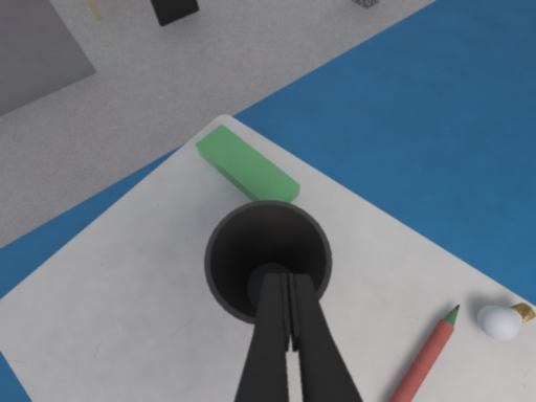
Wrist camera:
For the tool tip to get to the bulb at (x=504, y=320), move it 157 millimeters right, 87 millimeters down and 46 millimeters forward.
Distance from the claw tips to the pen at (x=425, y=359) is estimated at 156 millimeters.
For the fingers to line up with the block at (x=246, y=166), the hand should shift 27 millimeters left.
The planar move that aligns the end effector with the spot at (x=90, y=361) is 142 millimeters left and 130 millimeters down.
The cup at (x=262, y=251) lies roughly 105 millimeters from the fingertips.
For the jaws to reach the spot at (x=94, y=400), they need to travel 132 millimeters left, 142 millimeters down and 22 millimeters forward.
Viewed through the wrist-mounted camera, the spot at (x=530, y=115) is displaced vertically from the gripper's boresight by 10 millimeters up.
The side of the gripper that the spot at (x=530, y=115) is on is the right.
